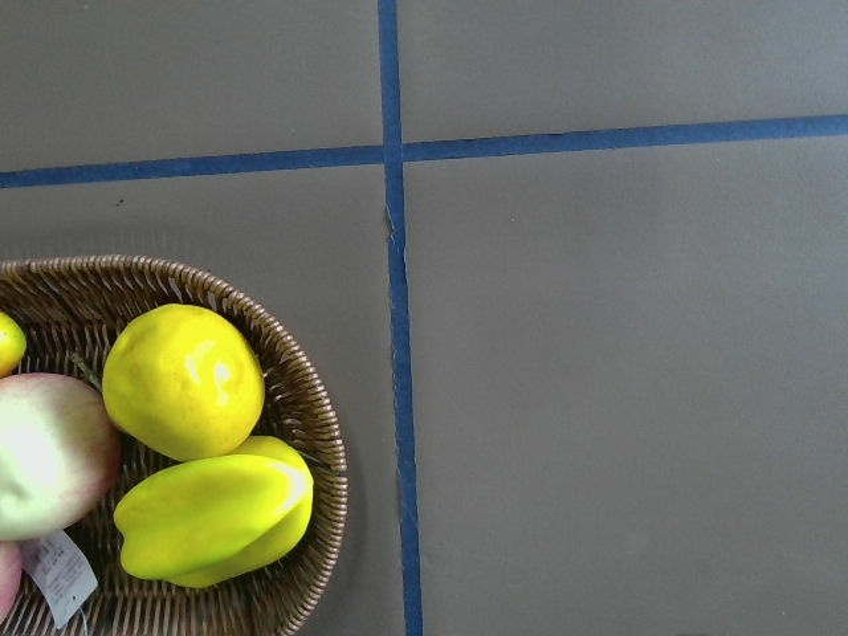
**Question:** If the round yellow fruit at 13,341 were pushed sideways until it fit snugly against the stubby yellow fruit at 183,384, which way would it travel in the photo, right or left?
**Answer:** right

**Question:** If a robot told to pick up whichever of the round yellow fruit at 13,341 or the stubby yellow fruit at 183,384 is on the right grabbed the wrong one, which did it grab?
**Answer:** the round yellow fruit

